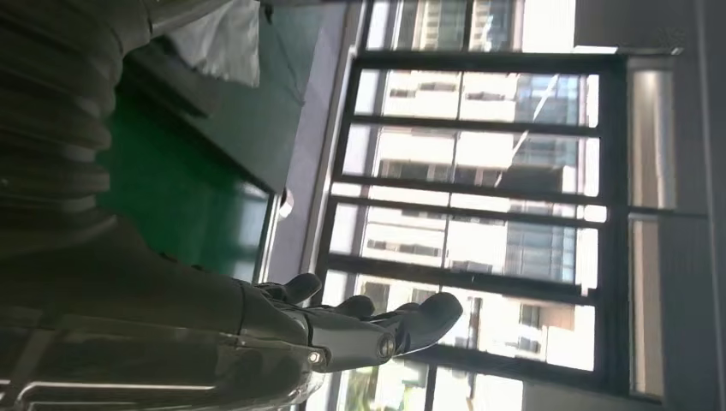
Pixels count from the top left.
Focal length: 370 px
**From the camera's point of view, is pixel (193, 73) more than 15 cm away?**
yes

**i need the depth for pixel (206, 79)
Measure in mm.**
Roughly 376 mm.

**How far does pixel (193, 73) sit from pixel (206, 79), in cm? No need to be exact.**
That's roughly 2 cm.

